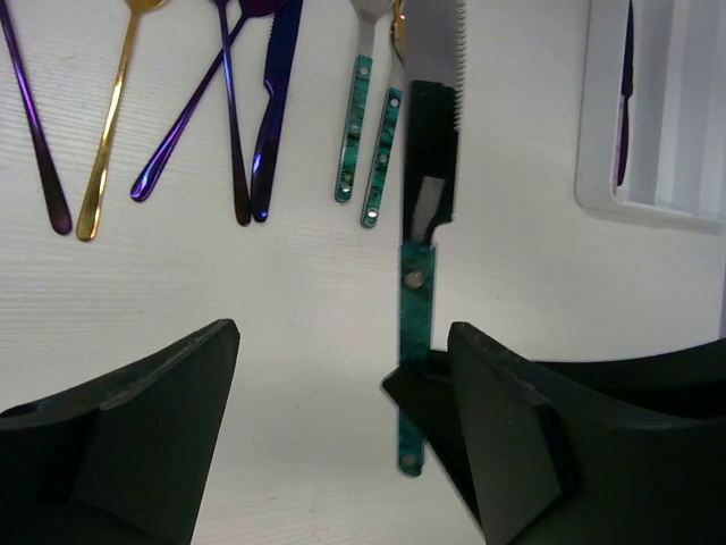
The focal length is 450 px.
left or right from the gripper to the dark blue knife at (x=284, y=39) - Left
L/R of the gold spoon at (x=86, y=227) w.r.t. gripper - Left
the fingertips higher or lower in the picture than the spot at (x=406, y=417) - Higher
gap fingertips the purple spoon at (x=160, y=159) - 21.9 cm
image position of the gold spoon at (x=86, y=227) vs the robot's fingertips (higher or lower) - Higher
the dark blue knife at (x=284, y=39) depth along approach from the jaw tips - 26.0 cm
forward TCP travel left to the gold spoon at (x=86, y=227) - 12.2 cm
